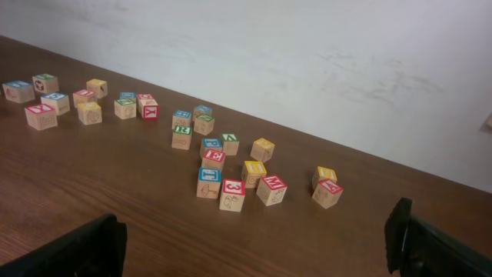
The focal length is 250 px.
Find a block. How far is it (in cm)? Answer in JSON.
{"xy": [233, 195], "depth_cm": 32.8}
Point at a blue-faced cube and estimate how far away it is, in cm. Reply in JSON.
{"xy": [55, 99], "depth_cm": 44.4}
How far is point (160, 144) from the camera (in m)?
0.445
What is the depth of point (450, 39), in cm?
47.4
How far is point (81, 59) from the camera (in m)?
0.731
